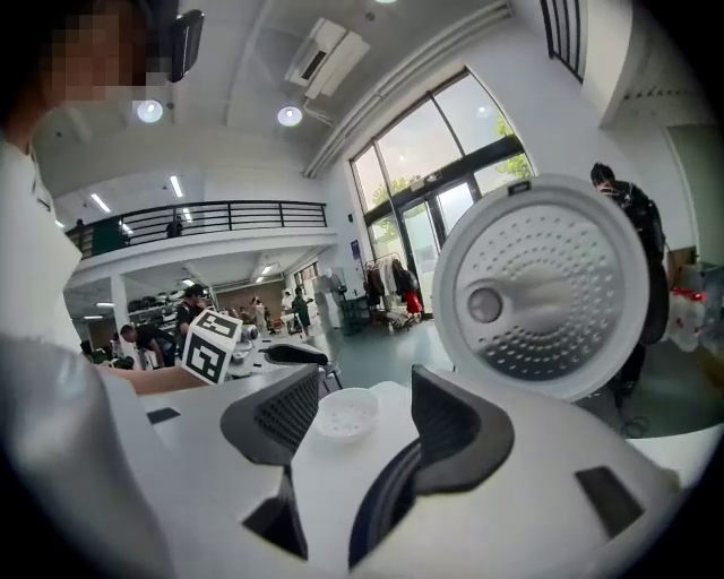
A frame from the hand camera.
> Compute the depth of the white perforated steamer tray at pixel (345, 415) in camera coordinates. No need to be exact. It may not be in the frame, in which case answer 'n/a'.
Its depth is about 0.5 m.
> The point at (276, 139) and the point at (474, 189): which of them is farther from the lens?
The point at (276, 139) is the more distant one.
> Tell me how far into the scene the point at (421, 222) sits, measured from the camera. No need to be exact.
3.1 m from the camera.
